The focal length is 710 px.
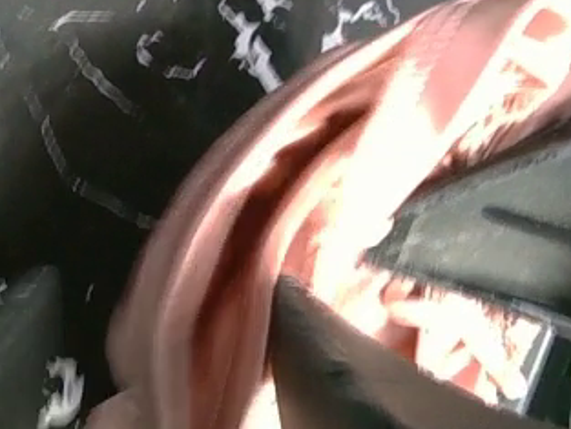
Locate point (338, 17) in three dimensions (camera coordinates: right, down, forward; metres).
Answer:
(0.017, -0.064, 0.236)

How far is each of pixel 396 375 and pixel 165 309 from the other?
48mm

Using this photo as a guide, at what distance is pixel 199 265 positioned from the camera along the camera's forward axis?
0.129 m

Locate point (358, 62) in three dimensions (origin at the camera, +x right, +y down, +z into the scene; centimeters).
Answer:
(1.4, -3.0, 14.3)

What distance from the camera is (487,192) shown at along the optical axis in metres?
0.194

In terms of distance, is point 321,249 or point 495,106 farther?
point 495,106

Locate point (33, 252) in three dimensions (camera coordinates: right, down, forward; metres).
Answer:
(-0.058, 0.009, 0.159)

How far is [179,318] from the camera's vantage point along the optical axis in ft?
0.423

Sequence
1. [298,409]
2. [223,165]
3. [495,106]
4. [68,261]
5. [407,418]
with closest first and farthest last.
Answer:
[407,418] → [298,409] → [223,165] → [68,261] → [495,106]

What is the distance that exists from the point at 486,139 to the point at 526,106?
0.013m

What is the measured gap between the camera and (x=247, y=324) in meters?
0.135

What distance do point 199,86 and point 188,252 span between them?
0.077 metres

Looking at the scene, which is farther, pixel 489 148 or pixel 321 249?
pixel 489 148

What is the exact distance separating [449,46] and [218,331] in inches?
2.94

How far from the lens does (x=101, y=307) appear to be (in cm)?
17.6

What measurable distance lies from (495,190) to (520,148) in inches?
0.50

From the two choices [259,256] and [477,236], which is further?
[477,236]

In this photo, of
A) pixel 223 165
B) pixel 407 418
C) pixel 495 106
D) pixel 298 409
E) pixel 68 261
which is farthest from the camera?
pixel 495 106

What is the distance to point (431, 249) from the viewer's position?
19.7 cm

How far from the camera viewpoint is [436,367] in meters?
0.212

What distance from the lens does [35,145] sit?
155 mm

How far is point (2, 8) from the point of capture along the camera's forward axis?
14.4cm
